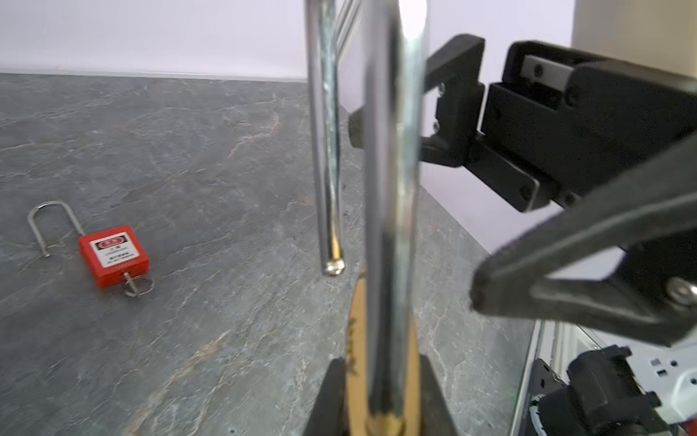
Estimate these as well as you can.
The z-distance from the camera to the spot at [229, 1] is five hundred forty-three millimetres.
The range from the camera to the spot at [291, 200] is four hundred seventy-five millimetres.
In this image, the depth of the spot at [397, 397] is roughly fifty-two millimetres.
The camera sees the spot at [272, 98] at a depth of six hundred forty-two millimetres.
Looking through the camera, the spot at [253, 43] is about six hundred thirty-one millimetres away.
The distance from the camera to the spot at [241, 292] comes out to three hundred fifty-one millimetres.
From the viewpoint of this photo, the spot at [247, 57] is six hundred forty-one millimetres away.
